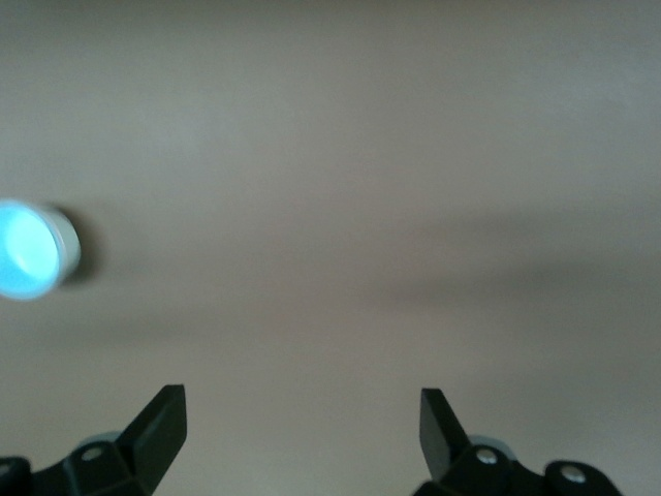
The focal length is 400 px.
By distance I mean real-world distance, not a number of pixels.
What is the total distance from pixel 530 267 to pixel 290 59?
0.41m

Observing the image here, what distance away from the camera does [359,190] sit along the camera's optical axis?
1.711 feet

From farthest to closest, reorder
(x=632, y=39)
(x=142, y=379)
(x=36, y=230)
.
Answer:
(x=142, y=379)
(x=36, y=230)
(x=632, y=39)

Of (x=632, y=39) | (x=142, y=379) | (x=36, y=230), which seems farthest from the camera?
(x=142, y=379)

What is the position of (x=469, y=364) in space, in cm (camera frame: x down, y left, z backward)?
(16.2, -19.3, -56.4)

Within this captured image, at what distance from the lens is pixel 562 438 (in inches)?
22.72

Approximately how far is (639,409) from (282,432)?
0.52 metres

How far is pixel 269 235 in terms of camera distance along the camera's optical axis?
1.782ft

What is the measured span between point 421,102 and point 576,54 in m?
0.19

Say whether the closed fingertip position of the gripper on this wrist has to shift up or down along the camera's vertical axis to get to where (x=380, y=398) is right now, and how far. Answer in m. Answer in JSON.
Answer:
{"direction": "down", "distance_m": 0.158}

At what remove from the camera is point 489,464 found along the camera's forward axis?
101mm

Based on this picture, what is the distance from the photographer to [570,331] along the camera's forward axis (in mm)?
544

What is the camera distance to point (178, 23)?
49.5 cm

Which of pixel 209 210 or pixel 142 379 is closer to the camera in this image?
pixel 209 210

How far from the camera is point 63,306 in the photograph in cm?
58.7

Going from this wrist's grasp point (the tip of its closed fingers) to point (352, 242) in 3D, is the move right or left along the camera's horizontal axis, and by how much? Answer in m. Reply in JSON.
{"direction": "right", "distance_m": 0.037}

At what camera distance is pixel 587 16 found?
0.46m

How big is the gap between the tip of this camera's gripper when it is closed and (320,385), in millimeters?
446

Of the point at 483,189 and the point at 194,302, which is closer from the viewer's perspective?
the point at 483,189

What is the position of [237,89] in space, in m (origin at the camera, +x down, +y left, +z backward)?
(-0.204, 0.122, -0.506)

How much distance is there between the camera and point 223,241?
550 millimetres

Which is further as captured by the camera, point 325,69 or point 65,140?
point 65,140

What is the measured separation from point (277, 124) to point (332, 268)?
7.93 inches

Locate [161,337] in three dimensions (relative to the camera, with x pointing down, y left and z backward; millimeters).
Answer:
(130, 253, -588)

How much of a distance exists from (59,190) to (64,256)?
0.10 metres

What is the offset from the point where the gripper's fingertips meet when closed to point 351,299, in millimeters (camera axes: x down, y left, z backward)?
(9, -36, -391)

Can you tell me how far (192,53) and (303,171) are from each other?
0.20 meters
